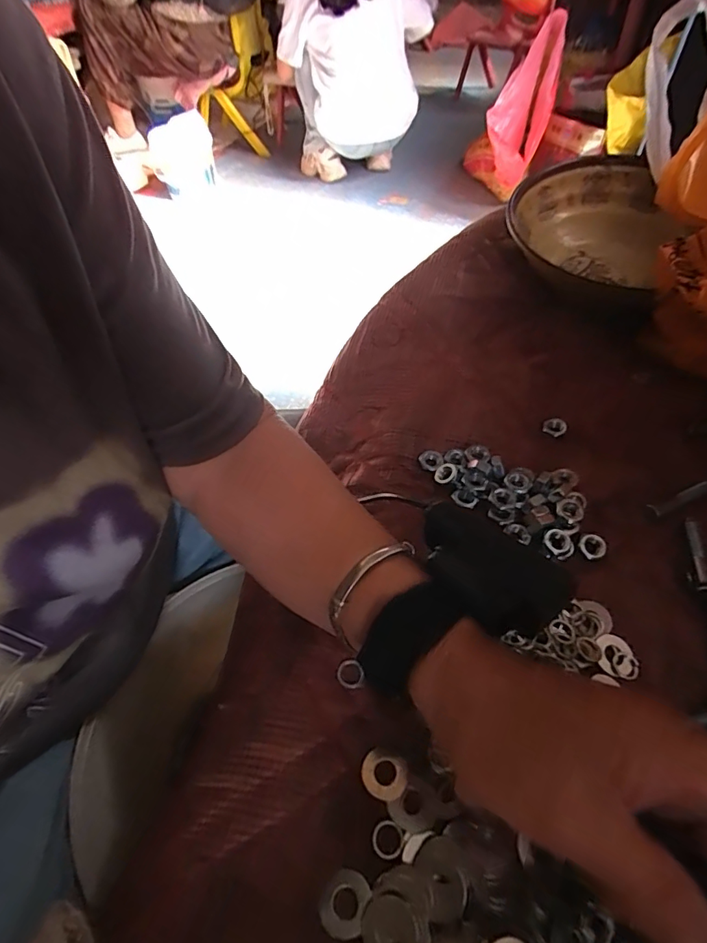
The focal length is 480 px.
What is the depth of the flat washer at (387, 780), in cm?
22.1
